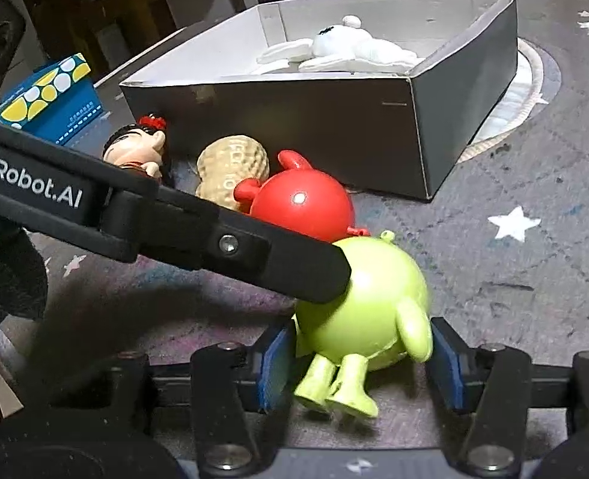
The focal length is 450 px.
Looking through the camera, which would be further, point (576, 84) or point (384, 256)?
point (576, 84)

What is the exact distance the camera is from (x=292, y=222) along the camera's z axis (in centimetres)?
19.0

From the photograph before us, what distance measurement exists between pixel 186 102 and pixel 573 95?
0.912ft

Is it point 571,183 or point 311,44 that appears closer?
point 571,183

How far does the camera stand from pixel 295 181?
19.8cm

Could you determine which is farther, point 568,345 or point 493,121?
point 493,121

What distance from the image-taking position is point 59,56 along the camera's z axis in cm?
379.6

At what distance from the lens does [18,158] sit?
85 mm

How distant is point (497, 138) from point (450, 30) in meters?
0.136

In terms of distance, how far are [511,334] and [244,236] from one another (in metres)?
0.110

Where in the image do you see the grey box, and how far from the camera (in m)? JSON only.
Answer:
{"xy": [455, 90], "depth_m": 0.212}

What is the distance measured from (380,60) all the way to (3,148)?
285mm

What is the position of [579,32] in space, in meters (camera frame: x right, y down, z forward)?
(0.274, -0.204, 0.337)

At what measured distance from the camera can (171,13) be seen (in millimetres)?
2848

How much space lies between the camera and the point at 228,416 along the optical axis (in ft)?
0.230

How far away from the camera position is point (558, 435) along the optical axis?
0.114 meters

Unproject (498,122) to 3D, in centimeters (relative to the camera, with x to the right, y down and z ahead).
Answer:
(13.2, -7.7, 26.3)

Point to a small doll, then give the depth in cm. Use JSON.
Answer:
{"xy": [137, 150], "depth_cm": 29.6}

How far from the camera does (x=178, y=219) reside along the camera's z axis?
11.0cm
